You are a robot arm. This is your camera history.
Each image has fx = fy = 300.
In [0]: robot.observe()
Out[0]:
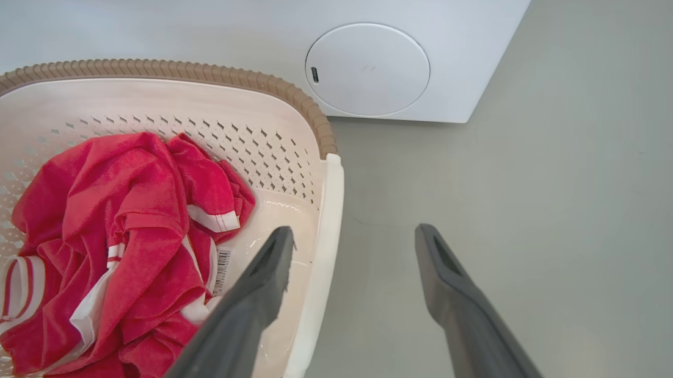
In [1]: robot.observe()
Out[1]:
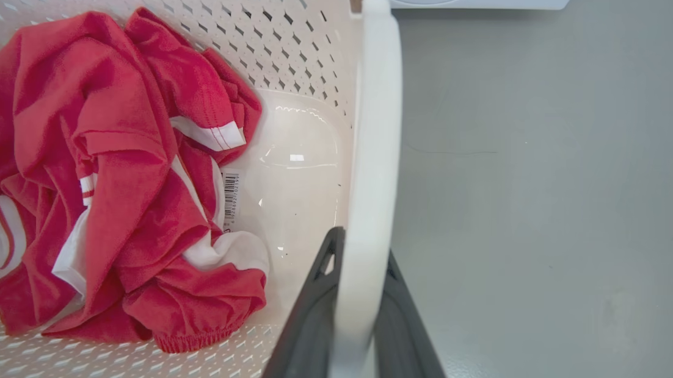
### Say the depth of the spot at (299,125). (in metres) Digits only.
0.220

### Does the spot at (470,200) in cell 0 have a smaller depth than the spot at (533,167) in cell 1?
no

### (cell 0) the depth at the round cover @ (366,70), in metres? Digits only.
0.290

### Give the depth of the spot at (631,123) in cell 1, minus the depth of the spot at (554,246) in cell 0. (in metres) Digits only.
-0.090

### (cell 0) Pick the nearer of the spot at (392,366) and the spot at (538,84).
spot at (392,366)

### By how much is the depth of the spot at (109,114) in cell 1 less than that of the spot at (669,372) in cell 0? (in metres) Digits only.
0.050

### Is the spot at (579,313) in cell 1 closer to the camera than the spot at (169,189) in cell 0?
yes

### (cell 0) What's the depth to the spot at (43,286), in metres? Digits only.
0.237

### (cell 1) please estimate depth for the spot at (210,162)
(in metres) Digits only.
0.206

